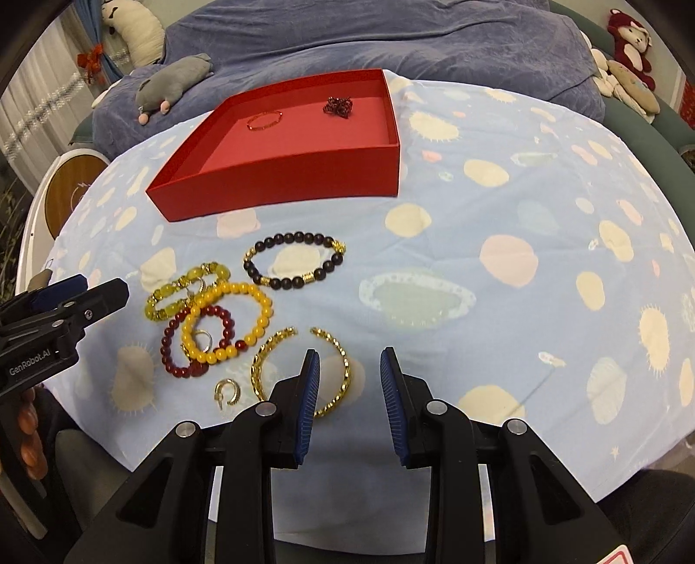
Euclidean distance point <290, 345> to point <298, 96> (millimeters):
364
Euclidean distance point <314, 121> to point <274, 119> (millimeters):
71
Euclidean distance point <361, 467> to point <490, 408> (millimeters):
78
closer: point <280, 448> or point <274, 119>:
point <280, 448>
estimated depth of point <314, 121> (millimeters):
300
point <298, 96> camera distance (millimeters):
320
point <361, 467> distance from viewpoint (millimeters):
121
